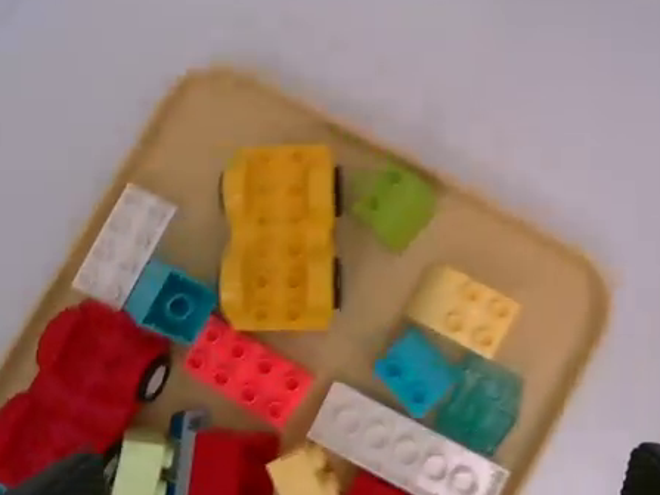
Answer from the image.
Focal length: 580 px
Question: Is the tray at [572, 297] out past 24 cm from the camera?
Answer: yes

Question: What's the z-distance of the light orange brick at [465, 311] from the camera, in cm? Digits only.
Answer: 29.0

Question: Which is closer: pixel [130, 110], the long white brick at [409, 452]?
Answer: long white brick at [409, 452]

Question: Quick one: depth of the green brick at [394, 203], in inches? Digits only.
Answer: 11.7

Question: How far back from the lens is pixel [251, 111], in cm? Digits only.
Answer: 34.6

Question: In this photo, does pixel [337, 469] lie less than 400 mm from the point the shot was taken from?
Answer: yes

